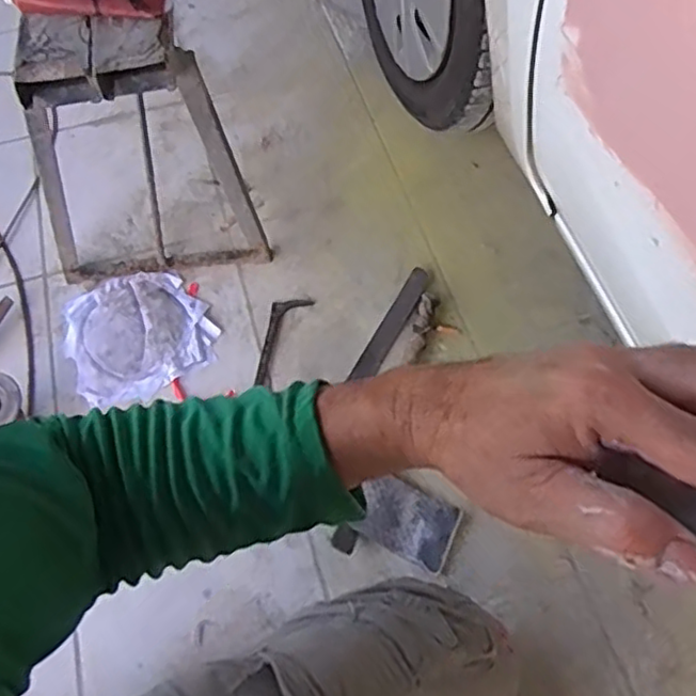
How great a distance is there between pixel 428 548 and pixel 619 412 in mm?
677

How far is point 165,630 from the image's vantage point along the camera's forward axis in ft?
2.893

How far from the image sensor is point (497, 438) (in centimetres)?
29.7

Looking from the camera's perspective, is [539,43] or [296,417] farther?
[539,43]

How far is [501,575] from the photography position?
91.5cm

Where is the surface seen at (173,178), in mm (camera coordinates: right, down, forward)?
(-311, -301, 1148)

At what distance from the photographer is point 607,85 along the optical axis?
0.579 meters

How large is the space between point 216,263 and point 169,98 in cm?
37.5

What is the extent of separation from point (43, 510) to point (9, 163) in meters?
1.095

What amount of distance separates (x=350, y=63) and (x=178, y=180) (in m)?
0.416

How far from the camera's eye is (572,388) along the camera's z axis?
29.0 cm

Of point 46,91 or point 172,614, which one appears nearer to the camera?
point 46,91

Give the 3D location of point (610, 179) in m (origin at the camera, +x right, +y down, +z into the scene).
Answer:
(0.240, -0.158, 0.631)

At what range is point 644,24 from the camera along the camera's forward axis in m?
0.497

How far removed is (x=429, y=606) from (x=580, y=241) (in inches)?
15.99

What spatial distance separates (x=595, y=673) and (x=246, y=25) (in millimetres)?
1246

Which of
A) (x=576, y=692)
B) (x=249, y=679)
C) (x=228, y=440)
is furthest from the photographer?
(x=576, y=692)

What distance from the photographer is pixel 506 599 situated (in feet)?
2.975

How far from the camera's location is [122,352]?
3.292ft

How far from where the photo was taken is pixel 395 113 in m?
1.189

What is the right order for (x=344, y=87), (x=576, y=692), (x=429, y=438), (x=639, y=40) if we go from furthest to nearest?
(x=344, y=87)
(x=576, y=692)
(x=639, y=40)
(x=429, y=438)

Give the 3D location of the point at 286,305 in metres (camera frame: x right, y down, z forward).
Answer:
(-0.097, -0.069, 1.051)

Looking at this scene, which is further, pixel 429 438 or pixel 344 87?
pixel 344 87
